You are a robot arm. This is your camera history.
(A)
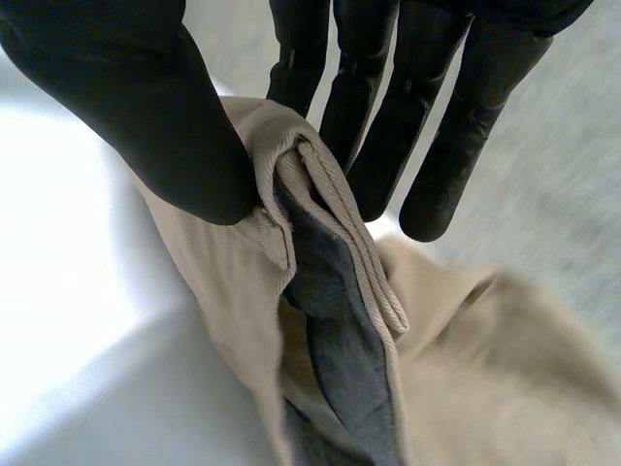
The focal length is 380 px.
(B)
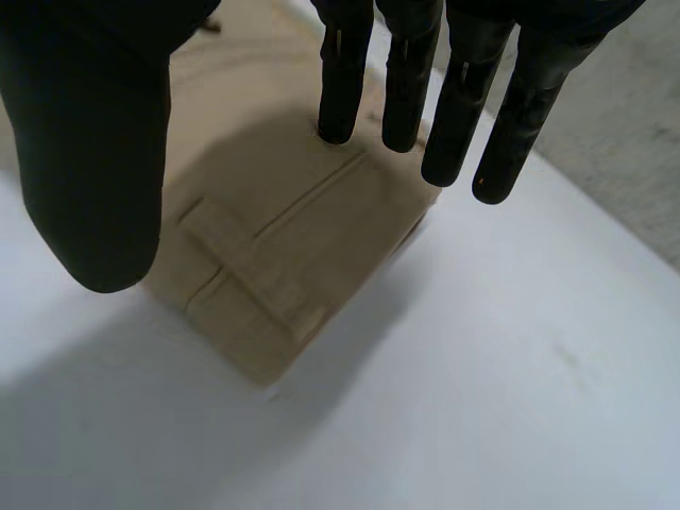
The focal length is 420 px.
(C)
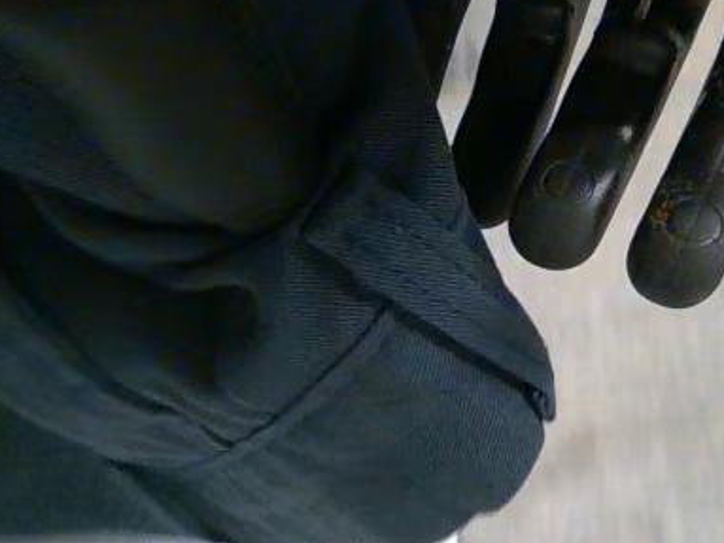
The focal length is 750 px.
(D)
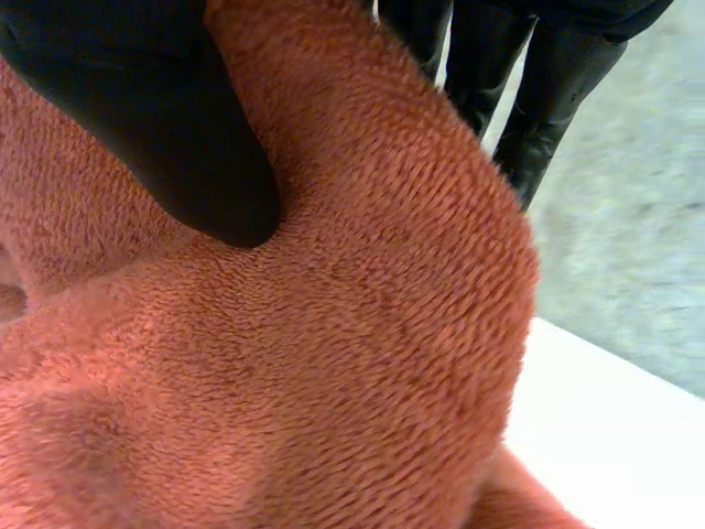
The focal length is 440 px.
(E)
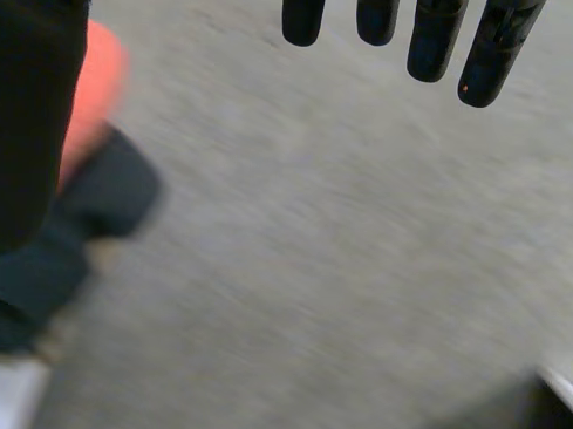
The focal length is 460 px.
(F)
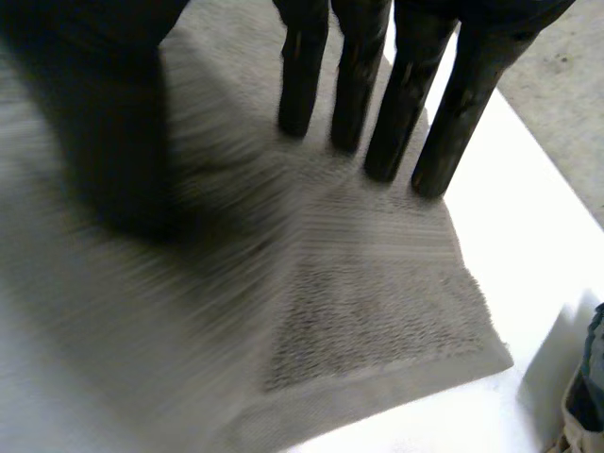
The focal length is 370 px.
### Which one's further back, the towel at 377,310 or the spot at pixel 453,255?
The spot at pixel 453,255.

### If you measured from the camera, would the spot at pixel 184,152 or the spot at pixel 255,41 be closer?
The spot at pixel 184,152.

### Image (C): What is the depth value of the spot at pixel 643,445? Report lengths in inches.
21.0 inches.

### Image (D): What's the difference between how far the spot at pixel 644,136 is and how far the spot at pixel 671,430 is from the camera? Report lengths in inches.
5.3 inches.

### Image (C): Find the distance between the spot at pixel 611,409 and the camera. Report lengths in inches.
21.9 inches.

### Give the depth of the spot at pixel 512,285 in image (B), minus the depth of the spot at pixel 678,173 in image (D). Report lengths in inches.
-5.6 inches.

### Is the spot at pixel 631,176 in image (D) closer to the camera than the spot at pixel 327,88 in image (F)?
No.

